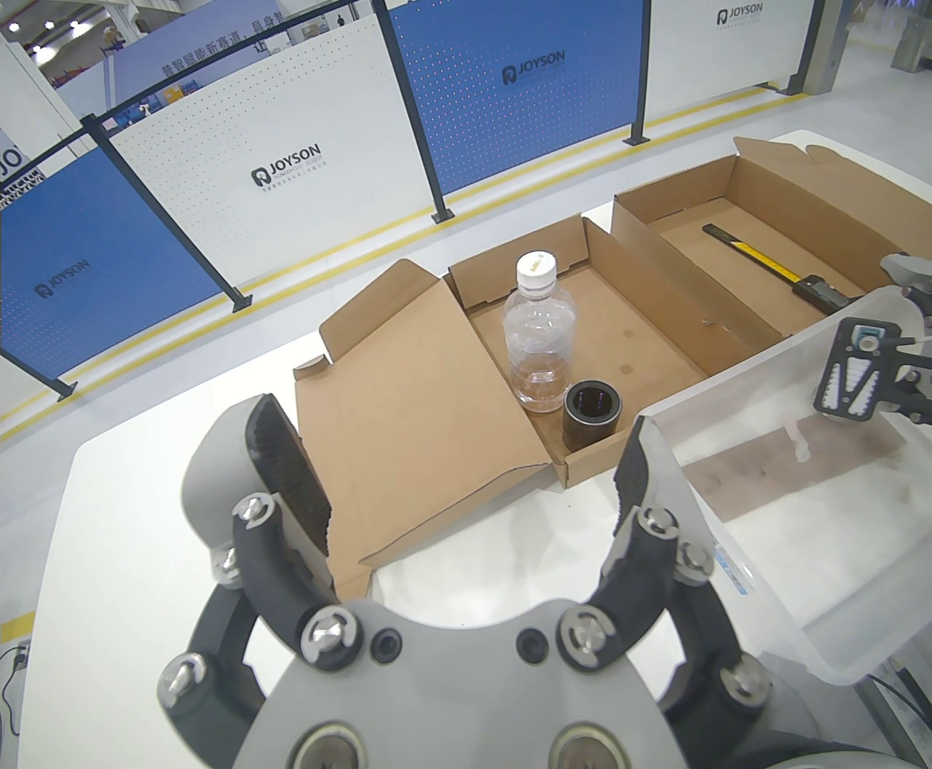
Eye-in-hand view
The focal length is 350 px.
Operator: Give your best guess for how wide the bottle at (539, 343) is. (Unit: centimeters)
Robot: 6cm
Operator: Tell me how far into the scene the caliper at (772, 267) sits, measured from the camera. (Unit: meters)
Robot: 0.43m
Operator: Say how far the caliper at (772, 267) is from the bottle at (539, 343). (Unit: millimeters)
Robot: 381mm
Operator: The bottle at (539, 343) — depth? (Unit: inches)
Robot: 12in
